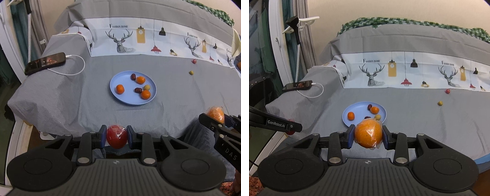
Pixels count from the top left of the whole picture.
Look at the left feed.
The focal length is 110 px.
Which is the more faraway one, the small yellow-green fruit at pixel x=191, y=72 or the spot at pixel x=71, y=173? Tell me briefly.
The small yellow-green fruit at pixel x=191, y=72 is the more distant one.

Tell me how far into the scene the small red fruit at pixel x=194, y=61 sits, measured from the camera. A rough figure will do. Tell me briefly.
It's 62 centimeters away.

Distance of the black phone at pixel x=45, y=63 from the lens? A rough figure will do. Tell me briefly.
Depth: 31 centimeters.

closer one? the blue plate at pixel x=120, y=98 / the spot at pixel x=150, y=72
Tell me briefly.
Should be the blue plate at pixel x=120, y=98.

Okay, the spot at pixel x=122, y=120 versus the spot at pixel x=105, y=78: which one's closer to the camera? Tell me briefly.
Should be the spot at pixel x=122, y=120.

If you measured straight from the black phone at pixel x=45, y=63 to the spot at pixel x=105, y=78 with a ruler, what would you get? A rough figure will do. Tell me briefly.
Around 28 centimeters, point to point.

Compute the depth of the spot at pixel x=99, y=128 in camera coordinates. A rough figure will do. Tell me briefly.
The depth is 37 centimeters.

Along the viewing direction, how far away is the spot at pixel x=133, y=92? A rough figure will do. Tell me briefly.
Around 46 centimeters.

